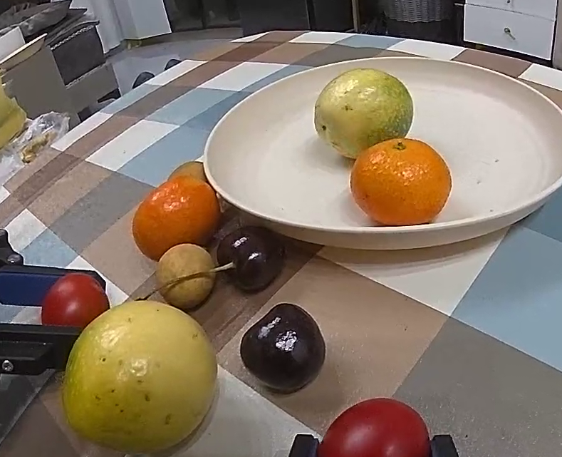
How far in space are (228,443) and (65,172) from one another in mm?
359

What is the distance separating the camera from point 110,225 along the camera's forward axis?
0.30 metres

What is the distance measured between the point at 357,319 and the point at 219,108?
0.950 ft

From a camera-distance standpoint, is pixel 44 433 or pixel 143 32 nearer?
pixel 44 433

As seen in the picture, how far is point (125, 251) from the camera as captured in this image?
269mm

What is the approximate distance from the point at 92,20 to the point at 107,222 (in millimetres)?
2031

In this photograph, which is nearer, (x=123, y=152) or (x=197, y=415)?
(x=197, y=415)

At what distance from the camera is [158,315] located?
0.14 meters

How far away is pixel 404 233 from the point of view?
175 millimetres

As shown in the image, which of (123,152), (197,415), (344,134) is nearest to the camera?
(197,415)

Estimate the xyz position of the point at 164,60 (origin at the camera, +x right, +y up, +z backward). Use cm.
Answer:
(-82.0, 117.4, -277.7)

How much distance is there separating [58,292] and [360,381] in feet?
0.46

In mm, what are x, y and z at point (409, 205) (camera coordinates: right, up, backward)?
(59, 12, -199)

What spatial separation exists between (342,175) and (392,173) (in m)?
0.07

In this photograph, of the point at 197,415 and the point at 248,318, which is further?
the point at 248,318

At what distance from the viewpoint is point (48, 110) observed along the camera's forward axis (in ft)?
4.61

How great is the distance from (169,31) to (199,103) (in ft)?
10.98

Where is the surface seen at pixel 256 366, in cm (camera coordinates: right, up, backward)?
(-1.0, -5.0, -15.7)

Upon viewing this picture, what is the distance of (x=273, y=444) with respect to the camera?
0.487ft

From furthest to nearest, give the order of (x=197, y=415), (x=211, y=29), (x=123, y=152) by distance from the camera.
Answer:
1. (x=211, y=29)
2. (x=123, y=152)
3. (x=197, y=415)

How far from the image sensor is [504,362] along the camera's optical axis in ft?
0.49

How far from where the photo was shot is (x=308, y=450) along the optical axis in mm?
98

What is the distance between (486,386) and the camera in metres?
0.14
